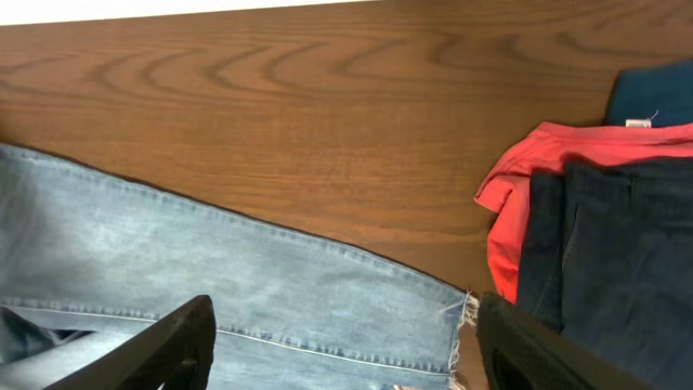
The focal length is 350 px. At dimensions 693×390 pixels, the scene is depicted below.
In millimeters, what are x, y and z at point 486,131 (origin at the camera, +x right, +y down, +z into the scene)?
(189, -81, 461)

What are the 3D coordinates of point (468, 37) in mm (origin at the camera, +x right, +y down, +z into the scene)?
(173, -216, 483)

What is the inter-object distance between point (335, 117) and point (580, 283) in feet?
1.156

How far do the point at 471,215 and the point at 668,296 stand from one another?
0.214 metres

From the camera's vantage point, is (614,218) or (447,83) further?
(447,83)

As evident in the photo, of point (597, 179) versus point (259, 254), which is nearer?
point (597, 179)

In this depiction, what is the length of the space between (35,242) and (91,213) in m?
0.102

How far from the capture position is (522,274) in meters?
0.394

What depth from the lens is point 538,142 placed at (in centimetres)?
43.5

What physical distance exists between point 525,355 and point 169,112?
575 millimetres

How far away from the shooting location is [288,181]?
490 millimetres

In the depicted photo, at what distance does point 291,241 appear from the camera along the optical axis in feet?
1.563

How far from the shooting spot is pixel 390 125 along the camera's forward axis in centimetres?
48.1

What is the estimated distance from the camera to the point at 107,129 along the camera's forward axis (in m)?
0.545

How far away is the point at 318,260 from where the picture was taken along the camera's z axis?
46.7cm

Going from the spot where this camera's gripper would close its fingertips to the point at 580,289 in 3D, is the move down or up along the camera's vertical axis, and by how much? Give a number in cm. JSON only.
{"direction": "down", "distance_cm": 6.5}

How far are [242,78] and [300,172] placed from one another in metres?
0.174

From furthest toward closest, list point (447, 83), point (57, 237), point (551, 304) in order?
point (57, 237)
point (447, 83)
point (551, 304)

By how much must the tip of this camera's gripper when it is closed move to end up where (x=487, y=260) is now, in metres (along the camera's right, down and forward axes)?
(0.172, 0.045, 0.321)

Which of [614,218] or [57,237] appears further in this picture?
[57,237]

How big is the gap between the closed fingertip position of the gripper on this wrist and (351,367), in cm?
39.3

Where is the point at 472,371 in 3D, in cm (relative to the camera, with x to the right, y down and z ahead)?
(15.6, 21.4, 42.0)

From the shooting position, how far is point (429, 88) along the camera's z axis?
1.578 ft

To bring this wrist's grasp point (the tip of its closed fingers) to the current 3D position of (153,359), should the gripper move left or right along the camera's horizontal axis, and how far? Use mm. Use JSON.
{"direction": "left", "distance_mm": 36}

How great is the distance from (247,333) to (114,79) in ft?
1.470

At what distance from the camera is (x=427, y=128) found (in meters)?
0.473

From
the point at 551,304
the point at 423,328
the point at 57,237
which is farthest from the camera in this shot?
the point at 57,237
